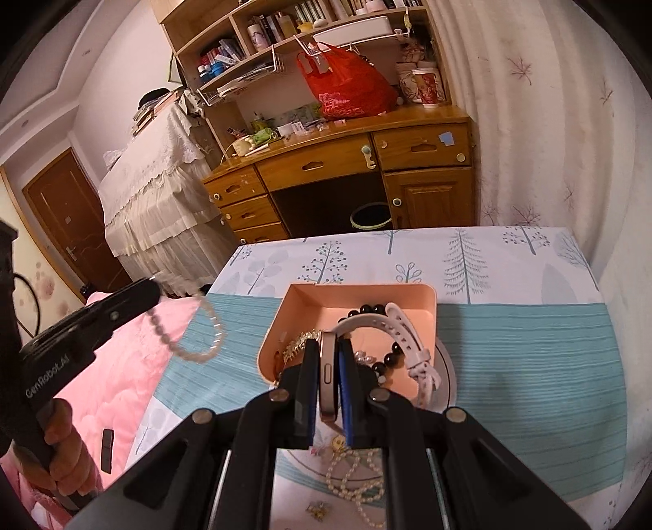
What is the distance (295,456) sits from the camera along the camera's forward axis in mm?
206

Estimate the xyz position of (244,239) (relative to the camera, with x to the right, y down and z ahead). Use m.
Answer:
(-0.446, -0.225, 1.284)

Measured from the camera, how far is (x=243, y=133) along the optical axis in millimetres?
1179

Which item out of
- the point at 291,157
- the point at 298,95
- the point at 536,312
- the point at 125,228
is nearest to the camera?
the point at 536,312

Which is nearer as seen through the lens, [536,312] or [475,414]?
[475,414]

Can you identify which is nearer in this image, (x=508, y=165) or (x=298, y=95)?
(x=508, y=165)

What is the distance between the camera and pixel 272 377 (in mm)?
257

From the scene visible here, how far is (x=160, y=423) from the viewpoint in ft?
0.898

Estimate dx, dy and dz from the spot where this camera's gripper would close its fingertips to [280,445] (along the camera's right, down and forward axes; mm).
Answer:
(-16, 15, -65)

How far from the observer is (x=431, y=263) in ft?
1.054

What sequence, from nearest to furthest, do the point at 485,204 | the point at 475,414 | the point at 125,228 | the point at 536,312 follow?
the point at 475,414 < the point at 536,312 < the point at 485,204 < the point at 125,228

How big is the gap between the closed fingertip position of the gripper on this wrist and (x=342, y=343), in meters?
0.019

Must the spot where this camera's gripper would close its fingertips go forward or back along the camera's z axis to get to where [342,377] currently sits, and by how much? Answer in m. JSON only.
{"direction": "back", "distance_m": 0.038}

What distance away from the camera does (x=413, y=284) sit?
0.824 ft

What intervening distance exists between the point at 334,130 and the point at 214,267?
0.964 meters

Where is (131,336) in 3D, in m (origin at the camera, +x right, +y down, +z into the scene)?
(-0.713, 0.202, 0.690)

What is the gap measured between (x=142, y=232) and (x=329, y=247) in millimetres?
1548

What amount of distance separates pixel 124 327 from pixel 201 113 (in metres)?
1.094

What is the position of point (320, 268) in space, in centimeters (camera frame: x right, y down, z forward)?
(-1.1, -1.9, 39.3)

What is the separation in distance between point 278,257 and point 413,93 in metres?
0.997

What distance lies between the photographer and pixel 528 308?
222mm

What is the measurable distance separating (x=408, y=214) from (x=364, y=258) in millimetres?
646

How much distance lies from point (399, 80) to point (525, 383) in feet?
4.023

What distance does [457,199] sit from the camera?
805mm

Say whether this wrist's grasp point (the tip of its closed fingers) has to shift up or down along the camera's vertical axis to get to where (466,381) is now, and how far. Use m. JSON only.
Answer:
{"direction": "down", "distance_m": 0.062}

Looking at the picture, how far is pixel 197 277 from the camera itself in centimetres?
149.2

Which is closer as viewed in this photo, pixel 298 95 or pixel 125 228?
pixel 298 95
